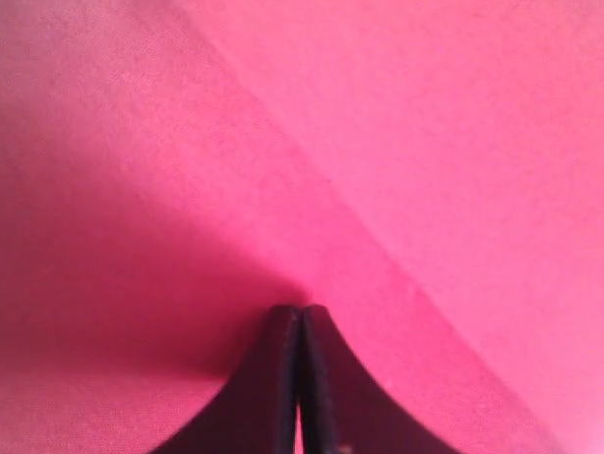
Along the camera's viewing axis, point (455, 303) is 13.4 centimeters out.
The z-distance from the camera to point (440, 191) is 12.5 centimeters.
The depth of point (97, 288) is 10.2 centimeters.
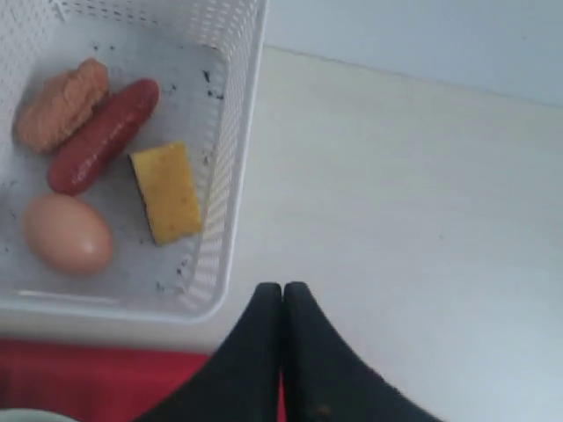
Along the camera's viewing axis, point (142, 188) is 26.9 centimeters out.
The z-distance from the camera to point (435, 388) is 33.3 centimeters.
The depth of point (159, 179) is 27.1 centimeters.
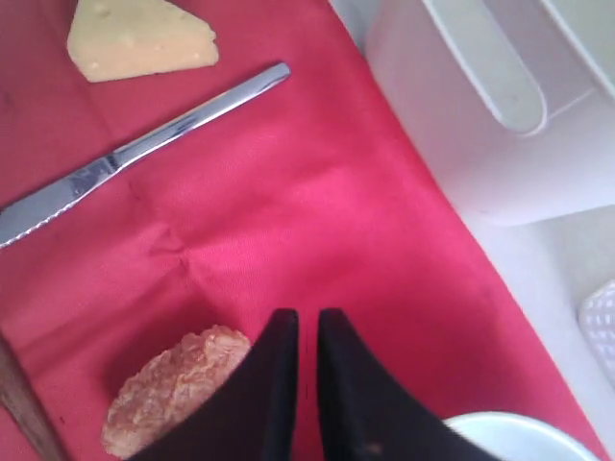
Along the camera's viewing axis, point (564, 52) is 14.1 centimeters out.
The z-distance from the camera to point (161, 299) is 23.5 centimeters.
The depth of point (207, 383) is 20.7 centimeters.
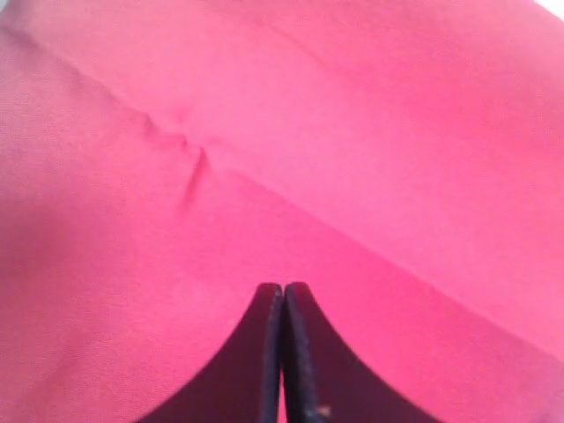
Along the camera's viewing axis, point (19, 153) is 17.6 centimeters out.
The z-distance from the camera to point (562, 252) is 21.5 centimeters.
The depth of point (492, 209) is 21.0 centimeters.
